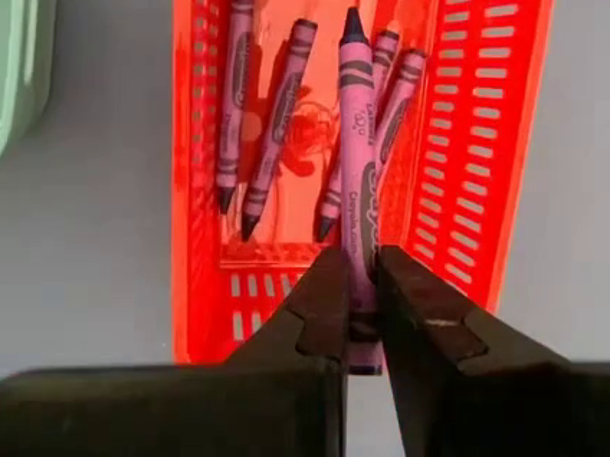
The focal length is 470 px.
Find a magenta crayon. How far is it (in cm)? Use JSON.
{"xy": [304, 28], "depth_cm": 17.8}
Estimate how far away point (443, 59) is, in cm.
19.0
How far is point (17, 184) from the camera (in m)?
0.179
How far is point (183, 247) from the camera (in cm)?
14.0
